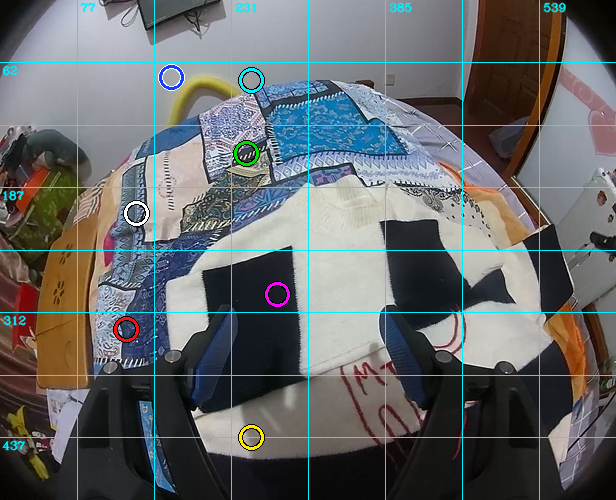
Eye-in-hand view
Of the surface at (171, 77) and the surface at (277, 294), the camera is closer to the surface at (277, 294).
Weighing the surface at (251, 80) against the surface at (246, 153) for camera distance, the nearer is the surface at (246, 153).
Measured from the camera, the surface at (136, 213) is 16.9 in away.
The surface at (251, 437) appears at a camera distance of 5.7 in.
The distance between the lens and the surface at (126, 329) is 10.6 in.
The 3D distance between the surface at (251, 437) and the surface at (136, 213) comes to 19.8 in.
